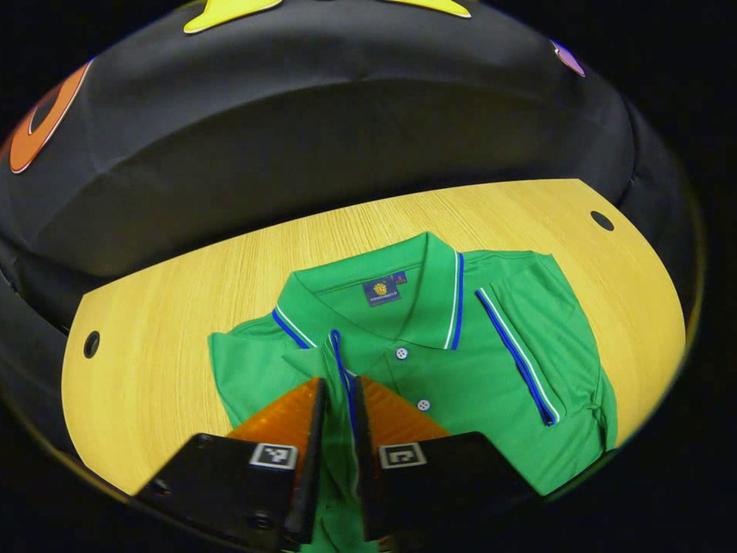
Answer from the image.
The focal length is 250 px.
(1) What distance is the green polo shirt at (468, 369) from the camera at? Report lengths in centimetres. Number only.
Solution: 14.9
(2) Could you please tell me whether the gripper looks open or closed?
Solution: Nearly closed
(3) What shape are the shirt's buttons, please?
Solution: Round
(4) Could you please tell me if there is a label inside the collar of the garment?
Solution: Yes, there is
